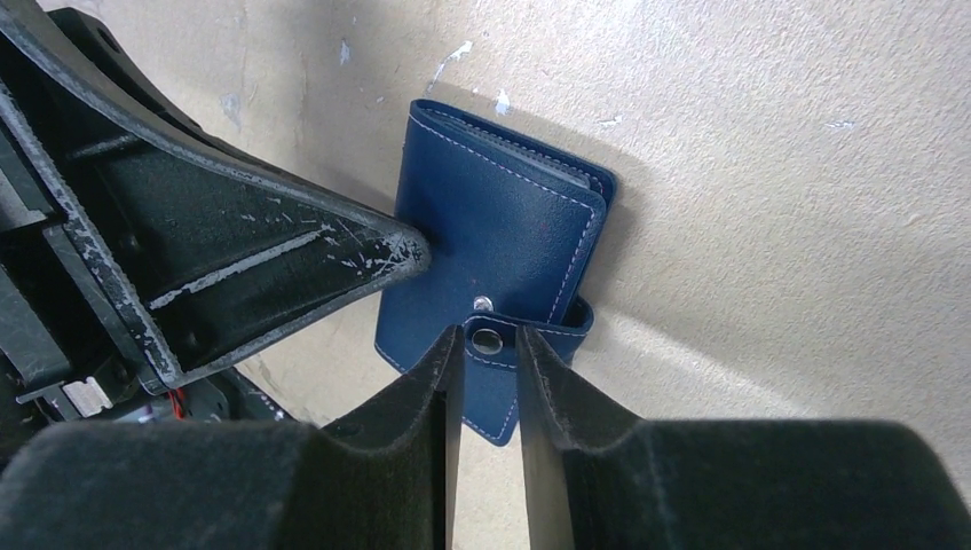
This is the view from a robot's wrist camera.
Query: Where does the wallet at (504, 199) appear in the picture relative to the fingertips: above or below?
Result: In the picture, the wallet at (504, 199) is above the fingertips.
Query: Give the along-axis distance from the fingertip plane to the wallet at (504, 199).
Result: Roughly 1.0 in ahead of the tips.
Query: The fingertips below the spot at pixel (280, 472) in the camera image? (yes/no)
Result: No.
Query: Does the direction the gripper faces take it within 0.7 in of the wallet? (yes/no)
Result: no
